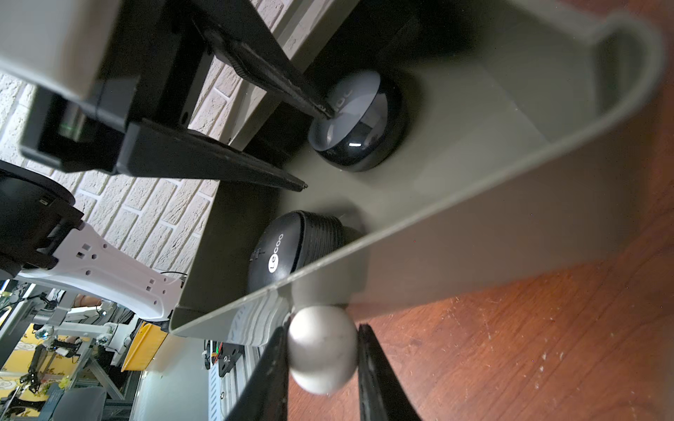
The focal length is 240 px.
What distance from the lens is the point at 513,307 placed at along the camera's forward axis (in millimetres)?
181

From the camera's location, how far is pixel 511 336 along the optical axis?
6.89 inches

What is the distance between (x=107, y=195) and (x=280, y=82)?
28.05 inches

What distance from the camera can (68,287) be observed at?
12.24 inches

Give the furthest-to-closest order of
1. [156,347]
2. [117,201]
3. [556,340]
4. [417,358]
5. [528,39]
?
[156,347] → [117,201] → [417,358] → [556,340] → [528,39]

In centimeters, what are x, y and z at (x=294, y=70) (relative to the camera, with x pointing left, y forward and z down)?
(1.4, 11.2, -6.0)

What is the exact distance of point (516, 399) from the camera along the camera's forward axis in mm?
160

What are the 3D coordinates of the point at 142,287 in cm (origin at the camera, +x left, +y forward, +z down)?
(31.5, 40.7, 13.0)

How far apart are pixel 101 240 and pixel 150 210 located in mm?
328

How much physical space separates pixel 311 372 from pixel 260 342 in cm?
7.0

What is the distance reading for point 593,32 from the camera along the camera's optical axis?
4.5cm

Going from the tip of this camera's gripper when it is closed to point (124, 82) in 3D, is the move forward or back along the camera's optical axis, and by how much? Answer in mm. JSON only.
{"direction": "back", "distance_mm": 18}

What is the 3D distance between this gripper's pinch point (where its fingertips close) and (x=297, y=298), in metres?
0.020

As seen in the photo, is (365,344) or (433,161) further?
(433,161)

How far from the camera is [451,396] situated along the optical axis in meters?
0.186

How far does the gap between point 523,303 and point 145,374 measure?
1.083 meters

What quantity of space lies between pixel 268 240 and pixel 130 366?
3.243ft

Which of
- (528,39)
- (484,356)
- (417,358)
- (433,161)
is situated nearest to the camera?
(528,39)

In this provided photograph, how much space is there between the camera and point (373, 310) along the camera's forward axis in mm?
113

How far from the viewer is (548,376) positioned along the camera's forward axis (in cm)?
15.4

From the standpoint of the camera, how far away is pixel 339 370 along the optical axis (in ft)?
0.279

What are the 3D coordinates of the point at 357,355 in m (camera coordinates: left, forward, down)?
(-0.012, 0.090, 0.053)

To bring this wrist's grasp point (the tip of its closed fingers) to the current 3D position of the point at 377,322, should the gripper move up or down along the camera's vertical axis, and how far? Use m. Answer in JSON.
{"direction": "down", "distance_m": 0.067}

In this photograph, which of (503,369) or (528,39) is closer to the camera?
(528,39)

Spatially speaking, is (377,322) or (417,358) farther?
(377,322)

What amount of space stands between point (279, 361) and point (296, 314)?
0.030m

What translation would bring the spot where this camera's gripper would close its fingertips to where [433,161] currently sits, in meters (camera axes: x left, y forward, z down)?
(-0.052, 0.020, -0.071)
